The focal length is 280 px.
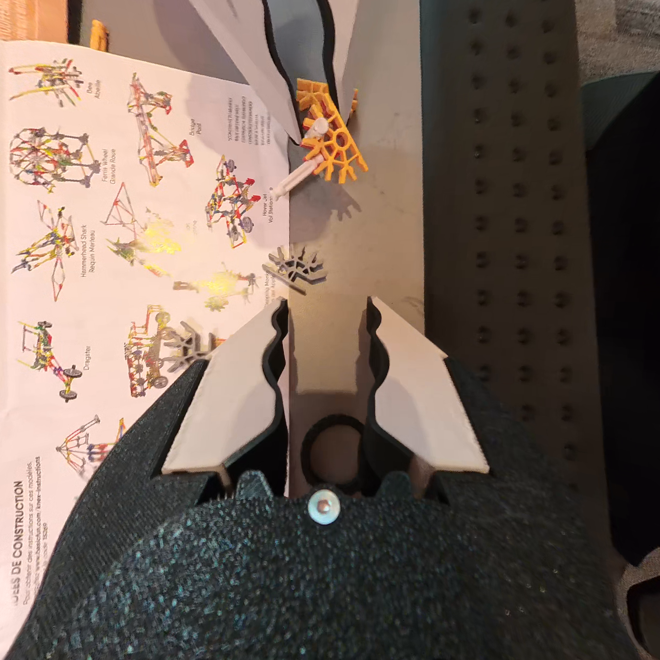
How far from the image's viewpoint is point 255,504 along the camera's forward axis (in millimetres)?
52

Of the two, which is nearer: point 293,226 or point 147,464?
point 147,464

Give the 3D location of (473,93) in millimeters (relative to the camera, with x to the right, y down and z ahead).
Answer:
(85, -141, 165)

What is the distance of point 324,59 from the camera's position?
0.122m

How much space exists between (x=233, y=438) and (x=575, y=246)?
0.678ft

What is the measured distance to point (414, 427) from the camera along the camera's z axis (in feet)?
0.231

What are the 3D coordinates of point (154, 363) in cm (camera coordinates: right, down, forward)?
(-9.4, 1.8, 14.9)

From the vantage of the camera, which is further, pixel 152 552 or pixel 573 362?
pixel 573 362

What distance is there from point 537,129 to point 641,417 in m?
0.183

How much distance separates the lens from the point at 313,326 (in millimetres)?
166

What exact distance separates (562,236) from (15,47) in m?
0.310

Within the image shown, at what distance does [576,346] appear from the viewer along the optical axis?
15.8cm

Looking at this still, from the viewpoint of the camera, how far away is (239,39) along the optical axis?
105 mm

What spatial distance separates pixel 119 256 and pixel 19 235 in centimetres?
4.6

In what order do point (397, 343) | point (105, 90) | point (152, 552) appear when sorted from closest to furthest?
1. point (152, 552)
2. point (397, 343)
3. point (105, 90)

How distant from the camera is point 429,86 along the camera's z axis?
0.174 metres

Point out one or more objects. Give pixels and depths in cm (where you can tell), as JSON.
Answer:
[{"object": "grey connector", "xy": [296, 269], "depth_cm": 16.4}, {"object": "black tyre ring", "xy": [333, 453]}, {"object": "dark perforated chair seat", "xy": [518, 250], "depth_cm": 16.0}, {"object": "grey table", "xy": [385, 214], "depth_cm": 17.6}, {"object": "folded instruction sheet", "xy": [125, 214], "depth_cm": 14.9}]

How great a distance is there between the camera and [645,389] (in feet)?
0.528
